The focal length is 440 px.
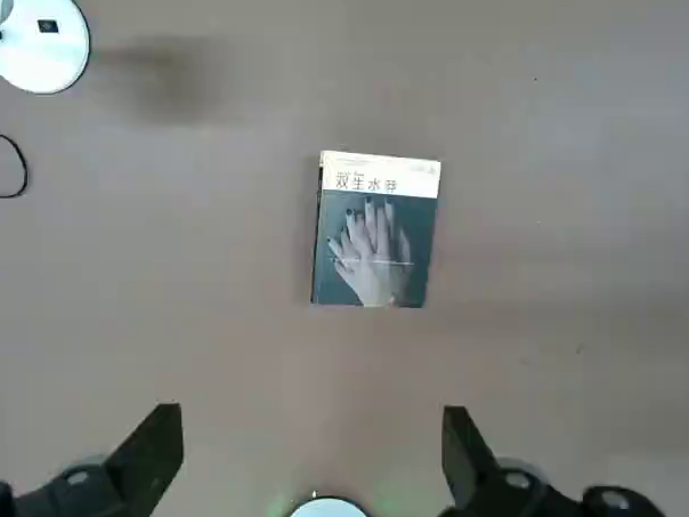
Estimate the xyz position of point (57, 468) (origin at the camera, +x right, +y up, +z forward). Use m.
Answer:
(-0.472, -0.345, 0.706)

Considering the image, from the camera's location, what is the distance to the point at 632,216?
635 millimetres

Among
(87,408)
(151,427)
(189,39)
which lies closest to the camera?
(151,427)

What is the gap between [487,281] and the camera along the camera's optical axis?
2.146 ft

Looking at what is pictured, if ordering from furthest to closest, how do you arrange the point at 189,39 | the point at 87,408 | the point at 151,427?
1. the point at 87,408
2. the point at 189,39
3. the point at 151,427

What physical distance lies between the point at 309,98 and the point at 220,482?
2.013ft

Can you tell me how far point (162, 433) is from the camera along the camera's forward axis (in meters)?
0.123

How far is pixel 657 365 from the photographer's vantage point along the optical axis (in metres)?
0.673

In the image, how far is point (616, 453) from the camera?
69.7 centimetres

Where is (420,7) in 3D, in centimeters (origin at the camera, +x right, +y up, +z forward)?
(10.0, 33.2, 59.0)

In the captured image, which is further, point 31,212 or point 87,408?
point 87,408

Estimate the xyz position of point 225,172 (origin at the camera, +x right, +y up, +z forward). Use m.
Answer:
(-0.169, 0.121, 0.628)

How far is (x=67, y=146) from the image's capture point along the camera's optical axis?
2.041 feet

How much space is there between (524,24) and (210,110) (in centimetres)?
43.7

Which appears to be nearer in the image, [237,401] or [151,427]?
[151,427]

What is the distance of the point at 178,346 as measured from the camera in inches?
26.40

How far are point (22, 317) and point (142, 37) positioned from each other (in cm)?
45.4

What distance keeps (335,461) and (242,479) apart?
0.515 feet

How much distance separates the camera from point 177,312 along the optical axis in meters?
0.662

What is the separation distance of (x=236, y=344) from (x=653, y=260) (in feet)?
2.060

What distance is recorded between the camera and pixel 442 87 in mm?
608

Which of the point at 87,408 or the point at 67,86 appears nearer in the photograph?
the point at 67,86

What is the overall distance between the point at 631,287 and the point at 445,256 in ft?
0.917
